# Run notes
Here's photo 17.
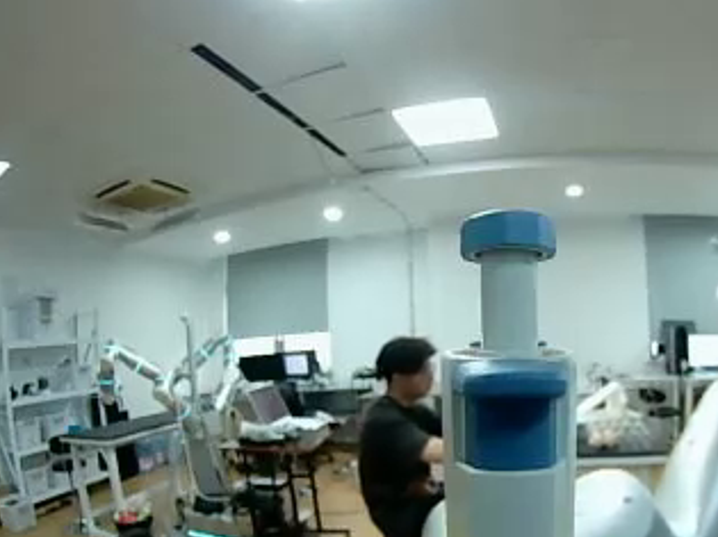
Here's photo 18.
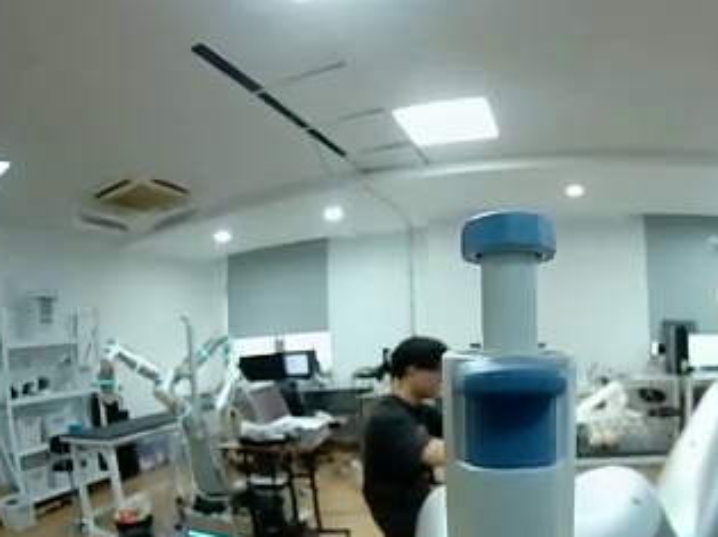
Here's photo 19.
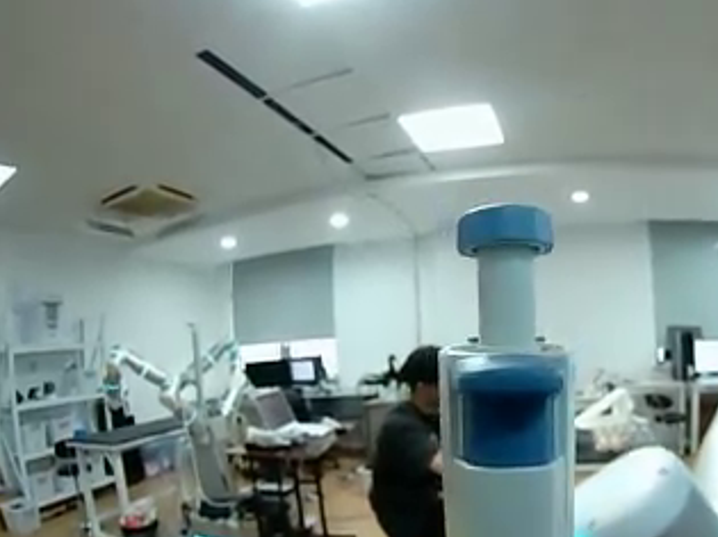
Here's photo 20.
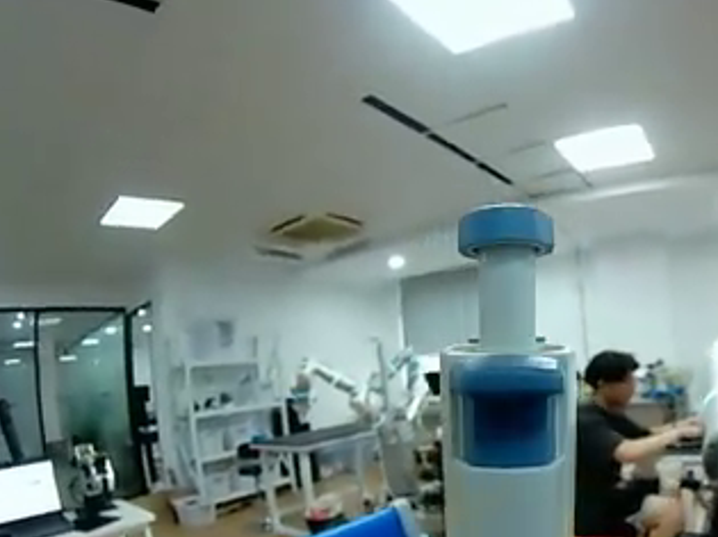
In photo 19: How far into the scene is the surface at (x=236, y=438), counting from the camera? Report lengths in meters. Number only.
2.94
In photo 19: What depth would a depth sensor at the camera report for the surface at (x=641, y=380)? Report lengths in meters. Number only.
4.40
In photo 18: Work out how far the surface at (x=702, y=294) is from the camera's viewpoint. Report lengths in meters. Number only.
4.32
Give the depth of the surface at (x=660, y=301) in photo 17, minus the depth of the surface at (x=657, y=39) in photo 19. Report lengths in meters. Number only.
2.62
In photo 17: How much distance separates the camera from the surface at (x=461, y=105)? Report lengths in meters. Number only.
2.84
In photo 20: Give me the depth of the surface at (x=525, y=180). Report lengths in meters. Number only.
3.75
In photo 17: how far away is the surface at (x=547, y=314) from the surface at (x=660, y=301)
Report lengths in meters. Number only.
1.27
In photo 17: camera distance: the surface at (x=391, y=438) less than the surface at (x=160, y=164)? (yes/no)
Yes.
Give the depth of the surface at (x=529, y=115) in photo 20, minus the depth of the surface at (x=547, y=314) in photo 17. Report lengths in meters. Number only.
-2.18
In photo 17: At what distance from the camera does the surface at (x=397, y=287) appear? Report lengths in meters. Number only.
5.53
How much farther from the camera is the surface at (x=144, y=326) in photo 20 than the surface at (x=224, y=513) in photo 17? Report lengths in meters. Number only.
3.32
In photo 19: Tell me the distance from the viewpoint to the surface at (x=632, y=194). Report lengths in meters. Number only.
3.91
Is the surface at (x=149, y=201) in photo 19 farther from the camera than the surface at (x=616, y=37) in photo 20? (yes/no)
Yes.
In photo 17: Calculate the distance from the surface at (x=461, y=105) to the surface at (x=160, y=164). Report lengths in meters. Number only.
2.21
